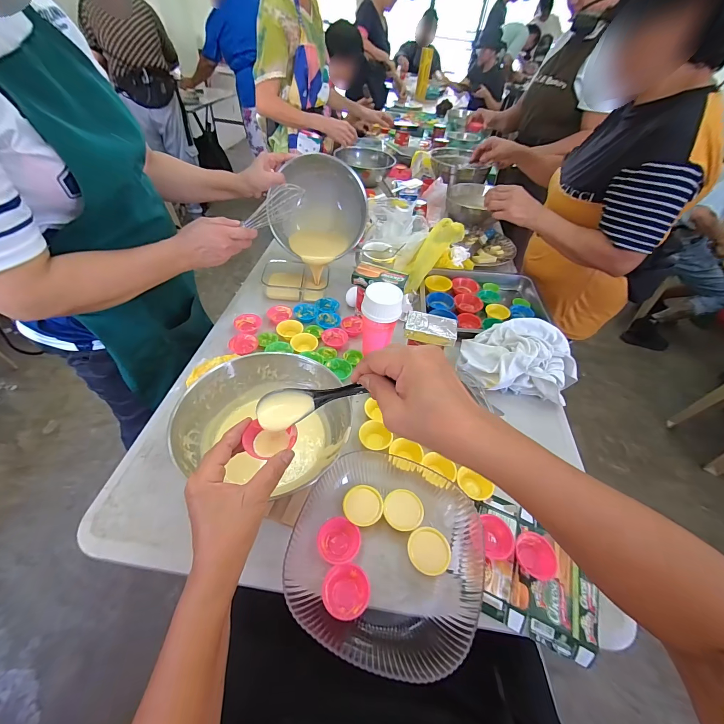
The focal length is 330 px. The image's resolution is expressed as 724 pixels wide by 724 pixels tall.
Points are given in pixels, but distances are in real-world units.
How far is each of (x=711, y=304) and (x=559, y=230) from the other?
1.850 metres

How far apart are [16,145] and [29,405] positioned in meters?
1.504

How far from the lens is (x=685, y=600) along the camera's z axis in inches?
8.29

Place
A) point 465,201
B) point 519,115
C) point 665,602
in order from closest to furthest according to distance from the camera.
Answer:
1. point 665,602
2. point 465,201
3. point 519,115

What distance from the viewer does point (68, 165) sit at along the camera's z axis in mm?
438

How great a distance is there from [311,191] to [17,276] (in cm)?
58.7

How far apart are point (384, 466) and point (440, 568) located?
0.148 m

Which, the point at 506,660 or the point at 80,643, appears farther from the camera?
the point at 80,643

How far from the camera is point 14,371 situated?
144.2 centimetres

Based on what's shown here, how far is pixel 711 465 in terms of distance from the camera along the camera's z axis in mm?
1464

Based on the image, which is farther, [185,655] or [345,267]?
[345,267]

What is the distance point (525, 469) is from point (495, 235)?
1.035m

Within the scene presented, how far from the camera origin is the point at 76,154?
43.7 centimetres

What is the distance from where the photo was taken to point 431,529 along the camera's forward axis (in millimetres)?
450

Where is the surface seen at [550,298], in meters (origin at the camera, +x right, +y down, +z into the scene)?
(0.558, -0.189, 0.969)

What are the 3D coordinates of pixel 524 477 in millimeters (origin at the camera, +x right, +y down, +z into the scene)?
(122, 87, 245)

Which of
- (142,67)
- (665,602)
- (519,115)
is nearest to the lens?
(665,602)

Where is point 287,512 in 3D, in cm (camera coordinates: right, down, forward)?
(-10.7, 21.4, 46.7)

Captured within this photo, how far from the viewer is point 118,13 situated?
1.762 metres

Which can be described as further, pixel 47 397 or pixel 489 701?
pixel 47 397

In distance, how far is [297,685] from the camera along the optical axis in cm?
39.8

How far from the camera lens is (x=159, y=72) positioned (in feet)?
5.995

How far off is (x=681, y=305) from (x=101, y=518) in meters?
2.692
